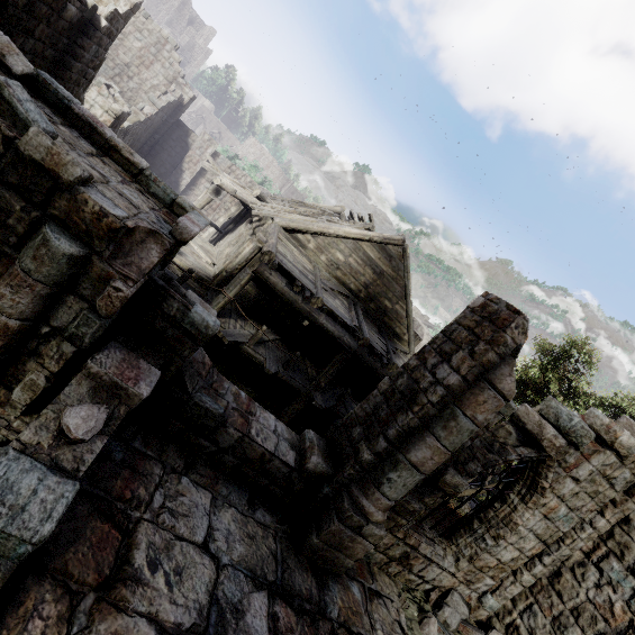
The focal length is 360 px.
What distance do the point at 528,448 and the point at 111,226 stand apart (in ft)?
26.6

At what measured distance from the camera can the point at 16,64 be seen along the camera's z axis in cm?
428

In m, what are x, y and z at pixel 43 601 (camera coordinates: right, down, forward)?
(-2.48, 2.56, 3.29)

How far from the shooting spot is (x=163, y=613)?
3985mm

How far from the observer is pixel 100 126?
15.6 feet

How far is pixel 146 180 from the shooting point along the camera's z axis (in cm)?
507

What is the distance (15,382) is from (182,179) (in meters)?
26.1

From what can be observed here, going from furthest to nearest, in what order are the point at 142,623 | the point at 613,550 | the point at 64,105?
the point at 613,550 > the point at 64,105 > the point at 142,623

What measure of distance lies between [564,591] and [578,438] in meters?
3.49

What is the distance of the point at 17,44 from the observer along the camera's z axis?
27.1ft

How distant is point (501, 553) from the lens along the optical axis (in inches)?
323

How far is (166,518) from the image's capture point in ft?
15.8

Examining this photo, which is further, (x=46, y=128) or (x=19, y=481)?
(x=46, y=128)

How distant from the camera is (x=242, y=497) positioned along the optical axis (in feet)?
20.3

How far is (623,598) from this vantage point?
23.7 ft

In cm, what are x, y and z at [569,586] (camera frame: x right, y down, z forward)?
(526, 560, 788)

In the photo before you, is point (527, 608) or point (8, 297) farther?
point (527, 608)

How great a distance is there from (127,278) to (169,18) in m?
92.4

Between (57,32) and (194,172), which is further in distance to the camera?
(194,172)

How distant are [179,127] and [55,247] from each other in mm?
26361

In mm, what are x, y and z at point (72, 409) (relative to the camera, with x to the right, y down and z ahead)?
(-2572, 957, 3750)

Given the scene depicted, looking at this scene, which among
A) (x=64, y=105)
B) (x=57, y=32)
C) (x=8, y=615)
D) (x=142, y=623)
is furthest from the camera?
(x=57, y=32)

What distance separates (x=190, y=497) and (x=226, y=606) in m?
1.43
